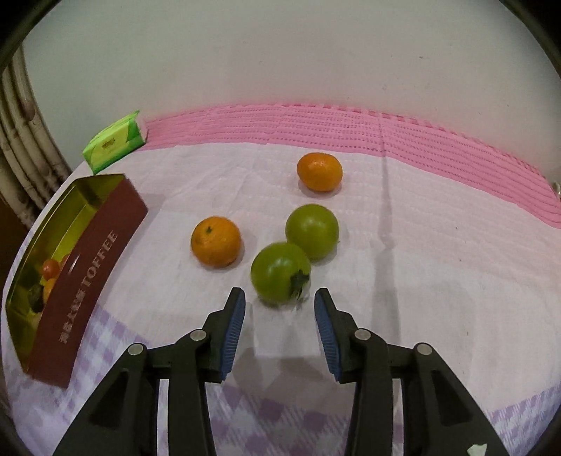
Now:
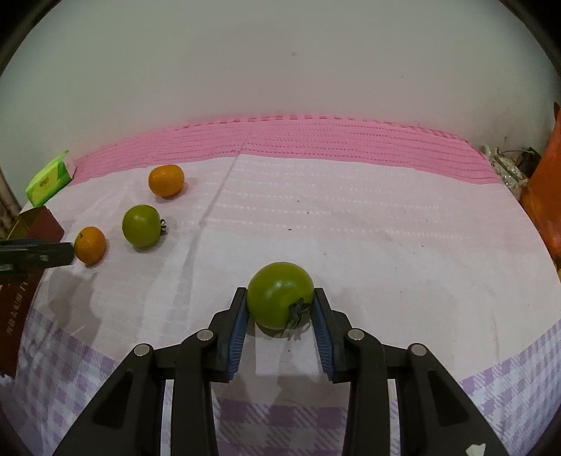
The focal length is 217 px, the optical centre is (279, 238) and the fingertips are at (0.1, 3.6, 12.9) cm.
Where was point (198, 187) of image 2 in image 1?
[355, 187]
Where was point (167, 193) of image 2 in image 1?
[321, 188]
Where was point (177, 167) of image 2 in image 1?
[334, 159]
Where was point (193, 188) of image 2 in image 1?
[347, 187]
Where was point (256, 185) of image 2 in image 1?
[420, 199]
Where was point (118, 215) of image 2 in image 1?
[243, 201]
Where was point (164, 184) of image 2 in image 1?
[321, 177]
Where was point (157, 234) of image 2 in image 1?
[335, 244]
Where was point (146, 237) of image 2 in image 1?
[323, 247]
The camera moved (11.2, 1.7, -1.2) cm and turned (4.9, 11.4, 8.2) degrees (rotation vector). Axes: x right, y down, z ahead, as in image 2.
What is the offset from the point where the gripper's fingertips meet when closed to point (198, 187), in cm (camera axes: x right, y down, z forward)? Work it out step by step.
In image 1: (355, 187)
Lens distortion: too large to triangulate
Estimated depth ≈ 21.4 cm
Right of the camera ≈ -8.5 cm
Down from the camera ≈ -5.4 cm
From the fingertips = (right, down, depth) - fingertips = (-8.5, -5.4, 21.4) - (0.1, 3.6, 12.9) = (-8.6, -9.0, 8.5) cm
Would closing now pinch that exact spot? no
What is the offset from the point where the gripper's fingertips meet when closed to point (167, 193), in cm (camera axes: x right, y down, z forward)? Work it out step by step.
In image 1: (321, 188)
Lens distortion: too large to triangulate
Estimated depth ≈ 19.7 cm
Right of the camera ≈ -11.5 cm
Down from the camera ≈ -4.5 cm
From the fingertips = (right, down, depth) - fingertips = (-11.5, -4.5, 19.7) - (0.1, 3.6, 12.9) = (-11.6, -8.1, 6.8) cm
Would closing now pinch that exact spot? no
